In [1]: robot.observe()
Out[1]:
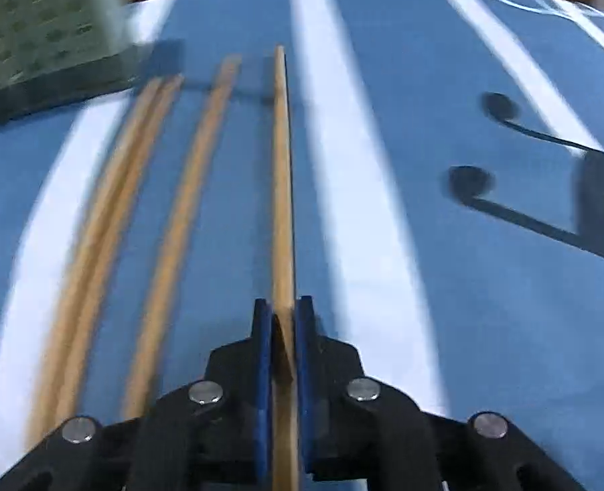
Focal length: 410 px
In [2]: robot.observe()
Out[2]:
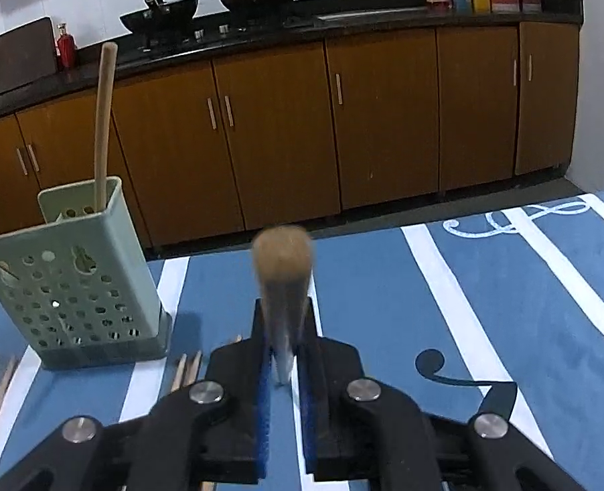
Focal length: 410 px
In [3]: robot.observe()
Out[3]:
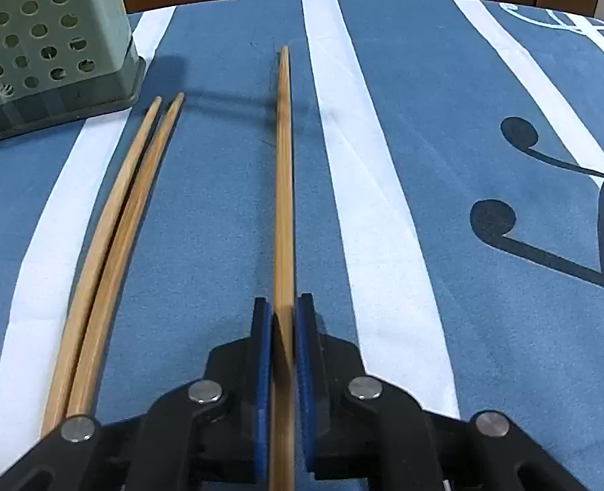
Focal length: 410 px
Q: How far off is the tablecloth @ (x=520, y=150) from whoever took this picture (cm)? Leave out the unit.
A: 18
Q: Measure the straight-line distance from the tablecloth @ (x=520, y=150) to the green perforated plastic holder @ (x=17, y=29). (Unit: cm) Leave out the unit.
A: 26
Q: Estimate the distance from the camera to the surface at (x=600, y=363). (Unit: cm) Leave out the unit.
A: 11
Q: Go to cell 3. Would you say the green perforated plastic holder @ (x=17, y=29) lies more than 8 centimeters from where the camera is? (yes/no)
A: Yes.
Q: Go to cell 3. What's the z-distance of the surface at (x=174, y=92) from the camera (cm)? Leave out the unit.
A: 21
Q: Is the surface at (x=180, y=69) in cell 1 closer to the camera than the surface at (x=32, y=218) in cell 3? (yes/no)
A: No.
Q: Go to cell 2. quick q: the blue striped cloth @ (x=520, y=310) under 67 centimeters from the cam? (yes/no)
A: Yes.
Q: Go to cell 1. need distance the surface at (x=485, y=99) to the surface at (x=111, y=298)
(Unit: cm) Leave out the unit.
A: 21
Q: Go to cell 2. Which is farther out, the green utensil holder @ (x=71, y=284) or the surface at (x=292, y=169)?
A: surface at (x=292, y=169)
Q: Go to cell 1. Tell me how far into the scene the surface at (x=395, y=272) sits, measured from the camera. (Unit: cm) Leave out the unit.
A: 14
